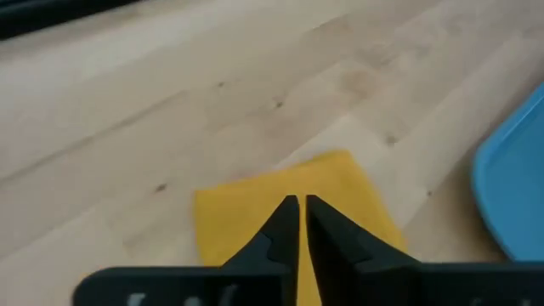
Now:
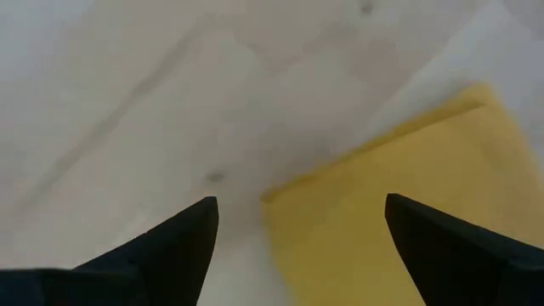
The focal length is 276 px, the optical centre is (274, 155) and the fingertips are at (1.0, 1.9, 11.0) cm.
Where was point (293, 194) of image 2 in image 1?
[215, 197]
